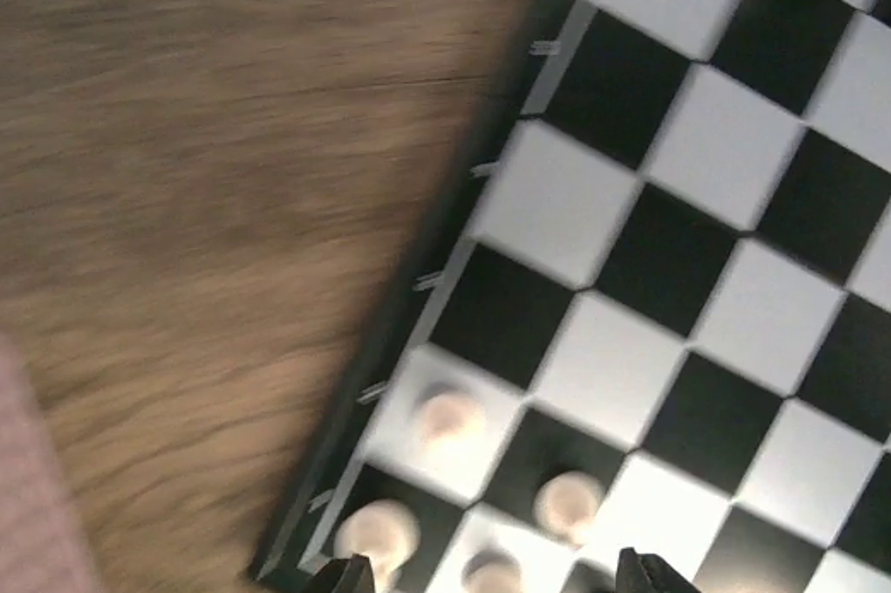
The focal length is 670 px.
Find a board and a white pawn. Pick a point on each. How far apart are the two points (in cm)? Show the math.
Board: at (715, 272), depth ≈ 17.4 cm
White pawn: at (380, 532), depth ≈ 16.6 cm
Difference in the image plane ≈ 10.8 cm
Depth difference = 17.4 - 16.6 = 0.8 cm
Straight-line distance = sqrt(difference in the image plane^2 + depth difference^2) = sqrt(10.8^2 + 0.8^2) = 10.8 cm
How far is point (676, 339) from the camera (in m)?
0.175
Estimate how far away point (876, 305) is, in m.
0.178
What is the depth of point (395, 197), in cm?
18.3
